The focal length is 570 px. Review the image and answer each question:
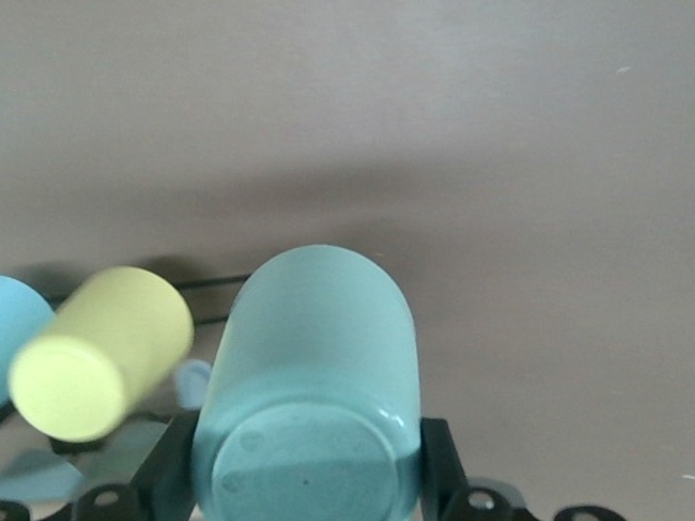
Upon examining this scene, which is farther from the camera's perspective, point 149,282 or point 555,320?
point 555,320

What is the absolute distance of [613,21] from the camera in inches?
14.38

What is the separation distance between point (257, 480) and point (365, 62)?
12.02 inches

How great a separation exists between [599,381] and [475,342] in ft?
0.334

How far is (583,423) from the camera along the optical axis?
1.459 feet

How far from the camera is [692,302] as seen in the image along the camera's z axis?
415 mm

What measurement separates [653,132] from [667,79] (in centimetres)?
3.6

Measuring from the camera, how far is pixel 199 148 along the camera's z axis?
0.398 meters

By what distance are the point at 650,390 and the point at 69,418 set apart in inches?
15.83

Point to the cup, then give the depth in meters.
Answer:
(311, 384), 0.139 meters

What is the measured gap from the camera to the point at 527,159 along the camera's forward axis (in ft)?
1.285

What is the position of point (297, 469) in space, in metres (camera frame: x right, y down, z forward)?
(-0.012, 0.051, 0.141)

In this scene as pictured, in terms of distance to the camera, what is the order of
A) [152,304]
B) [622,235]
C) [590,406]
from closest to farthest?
1. [152,304]
2. [622,235]
3. [590,406]

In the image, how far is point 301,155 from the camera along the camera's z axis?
0.397 metres

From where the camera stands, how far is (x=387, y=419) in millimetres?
139

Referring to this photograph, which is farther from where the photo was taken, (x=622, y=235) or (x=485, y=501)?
(x=622, y=235)

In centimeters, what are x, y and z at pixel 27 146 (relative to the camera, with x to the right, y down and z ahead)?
(-23.1, -8.2, 40.2)

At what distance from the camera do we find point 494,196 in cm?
40.0
